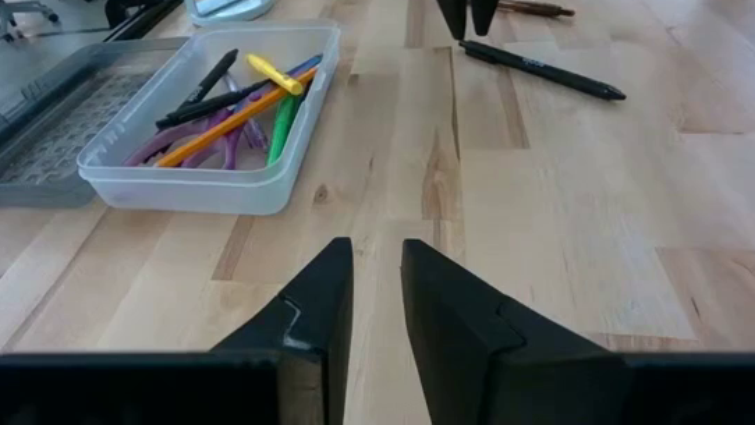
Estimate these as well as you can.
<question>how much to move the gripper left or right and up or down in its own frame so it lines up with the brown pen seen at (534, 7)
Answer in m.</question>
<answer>right by 0.179 metres, then up by 0.062 metres</answer>
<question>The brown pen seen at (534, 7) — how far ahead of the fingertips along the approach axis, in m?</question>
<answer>about 0.364 metres</answer>
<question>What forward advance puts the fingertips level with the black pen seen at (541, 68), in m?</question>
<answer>about 0.255 metres</answer>
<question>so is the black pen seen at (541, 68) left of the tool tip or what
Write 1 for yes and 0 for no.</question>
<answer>0</answer>
